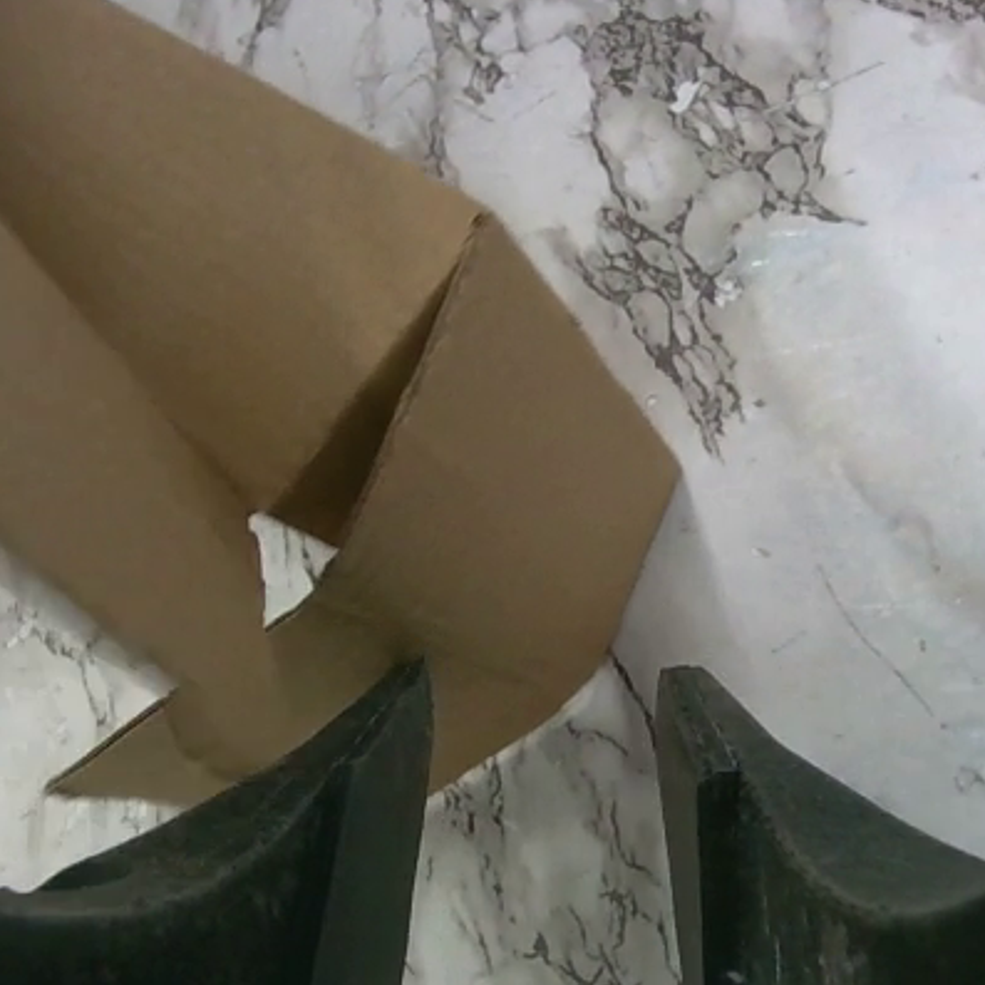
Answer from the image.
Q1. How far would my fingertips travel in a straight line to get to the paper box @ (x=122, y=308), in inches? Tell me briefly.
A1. About 3.1 inches from the paper box.

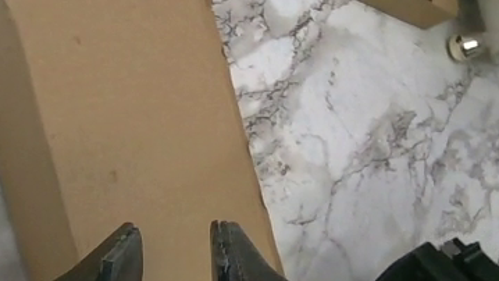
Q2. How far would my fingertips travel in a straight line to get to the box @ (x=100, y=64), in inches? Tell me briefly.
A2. About 3.4 inches from the box @ (x=100, y=64).

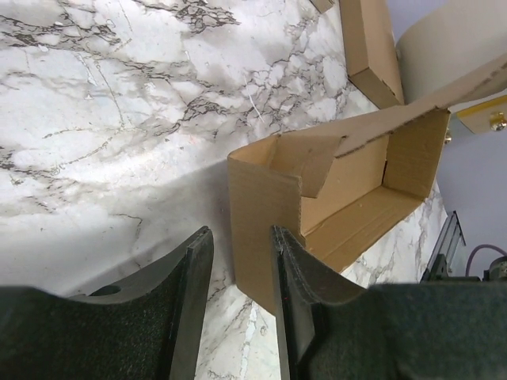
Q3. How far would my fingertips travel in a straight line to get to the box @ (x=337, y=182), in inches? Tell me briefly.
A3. About 6.0 inches from the box @ (x=337, y=182).

